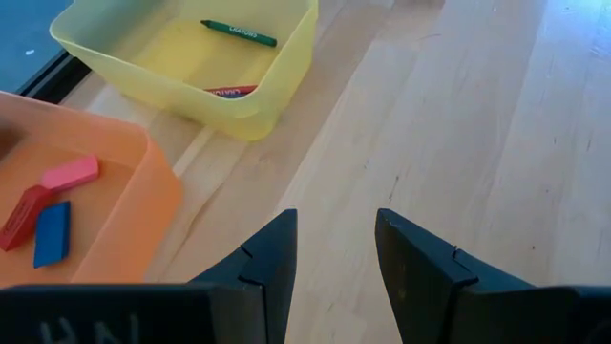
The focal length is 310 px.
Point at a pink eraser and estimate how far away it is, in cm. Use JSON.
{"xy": [64, 177], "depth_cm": 25.3}
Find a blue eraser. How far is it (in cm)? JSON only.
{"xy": [52, 248], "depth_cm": 22.8}
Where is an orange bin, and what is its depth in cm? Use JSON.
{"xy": [126, 204], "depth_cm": 18.6}
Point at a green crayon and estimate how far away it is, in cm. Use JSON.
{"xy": [215, 25], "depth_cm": 31.9}
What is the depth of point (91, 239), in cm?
23.6
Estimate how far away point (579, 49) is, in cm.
29.1
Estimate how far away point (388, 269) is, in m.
0.092
